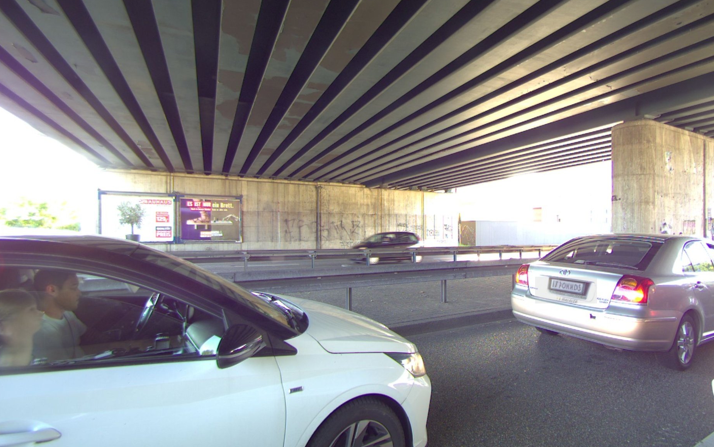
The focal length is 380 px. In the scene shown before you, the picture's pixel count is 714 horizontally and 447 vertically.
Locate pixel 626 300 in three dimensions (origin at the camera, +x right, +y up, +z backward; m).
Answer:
(2.78, -0.76, -3.87)

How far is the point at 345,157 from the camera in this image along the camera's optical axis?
20491mm

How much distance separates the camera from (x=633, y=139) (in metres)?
12.1

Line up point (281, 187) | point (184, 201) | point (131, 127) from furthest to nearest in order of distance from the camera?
point (281, 187)
point (184, 201)
point (131, 127)

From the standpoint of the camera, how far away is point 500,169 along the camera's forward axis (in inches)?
1002

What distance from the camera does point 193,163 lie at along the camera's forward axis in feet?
73.5

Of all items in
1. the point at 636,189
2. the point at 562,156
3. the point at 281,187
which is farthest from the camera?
the point at 281,187

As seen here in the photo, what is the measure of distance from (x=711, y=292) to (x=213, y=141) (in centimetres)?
1661

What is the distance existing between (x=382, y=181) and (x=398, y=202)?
211 centimetres

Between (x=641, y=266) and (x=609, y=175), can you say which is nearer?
(x=641, y=266)

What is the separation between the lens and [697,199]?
14.0 m

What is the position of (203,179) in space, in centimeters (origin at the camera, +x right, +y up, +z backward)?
(-953, 264, -2386)

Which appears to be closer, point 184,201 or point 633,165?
point 633,165

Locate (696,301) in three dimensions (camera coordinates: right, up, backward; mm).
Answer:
(3823, -839, -4212)

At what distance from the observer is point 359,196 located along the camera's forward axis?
2938 cm

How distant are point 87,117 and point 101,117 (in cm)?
42

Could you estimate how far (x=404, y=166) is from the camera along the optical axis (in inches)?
1083

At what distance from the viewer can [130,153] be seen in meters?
19.7

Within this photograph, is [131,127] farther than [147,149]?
No

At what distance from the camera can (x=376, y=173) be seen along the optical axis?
26564mm

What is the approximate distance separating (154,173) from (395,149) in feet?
47.0

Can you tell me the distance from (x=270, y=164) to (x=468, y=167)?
40.3 feet

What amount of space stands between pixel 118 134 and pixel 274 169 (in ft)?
35.2
